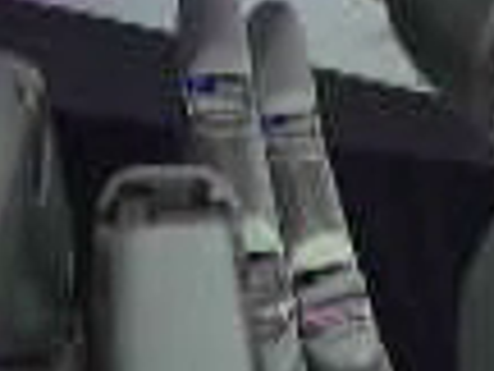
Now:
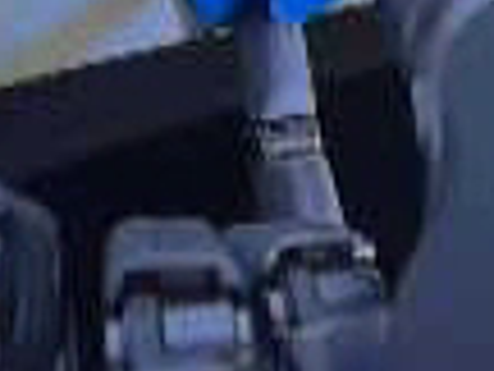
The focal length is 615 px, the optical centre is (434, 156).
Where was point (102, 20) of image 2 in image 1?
[354, 46]
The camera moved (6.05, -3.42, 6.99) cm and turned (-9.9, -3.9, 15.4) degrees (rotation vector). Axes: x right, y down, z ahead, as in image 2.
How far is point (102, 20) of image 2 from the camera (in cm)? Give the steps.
Same point in image 1: (354, 46)
Lens distortion: too large to triangulate
Depth ≈ 14.7 cm
